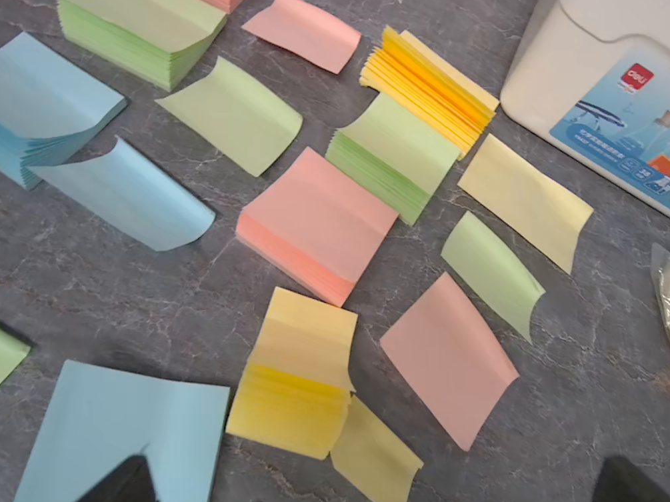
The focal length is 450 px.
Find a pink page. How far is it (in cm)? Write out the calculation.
Position in the image: (443, 350)
Edge pixels: (416, 393), (492, 332)
Apparent size = sqrt((492 - 416)^2 + (393 - 332)^2) = 97 px
Real size: about 6.4 cm
Depth = focal length * real size / apparent size = 450 * 6.4 / 97 = 29.7 cm
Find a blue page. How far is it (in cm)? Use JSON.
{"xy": [115, 414], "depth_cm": 21.2}
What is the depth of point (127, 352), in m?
0.245
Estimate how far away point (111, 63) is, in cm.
32.3
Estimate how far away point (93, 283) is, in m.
0.256
